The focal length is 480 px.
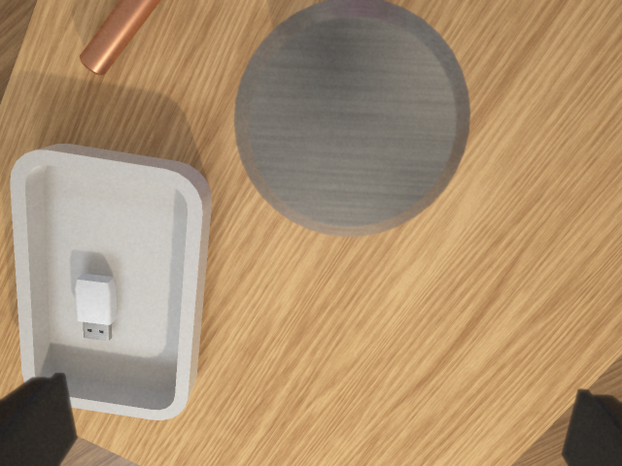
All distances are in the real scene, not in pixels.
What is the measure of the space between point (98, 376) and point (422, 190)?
0.255 meters

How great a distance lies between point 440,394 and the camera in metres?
0.286

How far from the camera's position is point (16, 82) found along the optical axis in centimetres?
23.5

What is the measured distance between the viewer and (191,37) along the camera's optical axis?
8.85 inches

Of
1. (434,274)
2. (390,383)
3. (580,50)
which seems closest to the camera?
(580,50)

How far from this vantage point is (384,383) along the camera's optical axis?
28.5 centimetres

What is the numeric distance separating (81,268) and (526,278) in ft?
0.798

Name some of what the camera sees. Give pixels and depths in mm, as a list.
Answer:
- tray (124, 249): 260 mm
- can (352, 116): 103 mm
- plug (96, 305): 262 mm

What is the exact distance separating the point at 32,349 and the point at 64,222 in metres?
0.074

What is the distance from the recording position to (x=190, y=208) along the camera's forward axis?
23.3 cm

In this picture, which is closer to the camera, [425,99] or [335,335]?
[425,99]

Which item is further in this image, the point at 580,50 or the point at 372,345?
the point at 372,345

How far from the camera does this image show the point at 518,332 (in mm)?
270

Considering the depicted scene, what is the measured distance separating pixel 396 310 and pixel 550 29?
15.7cm

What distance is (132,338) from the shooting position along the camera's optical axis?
27.8 cm

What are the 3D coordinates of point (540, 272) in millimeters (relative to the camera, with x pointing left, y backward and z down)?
(-123, -257, 21)

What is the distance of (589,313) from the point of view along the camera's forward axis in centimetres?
26.4

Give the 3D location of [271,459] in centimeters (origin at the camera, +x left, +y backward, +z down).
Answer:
(2.5, -30.8, 14.6)
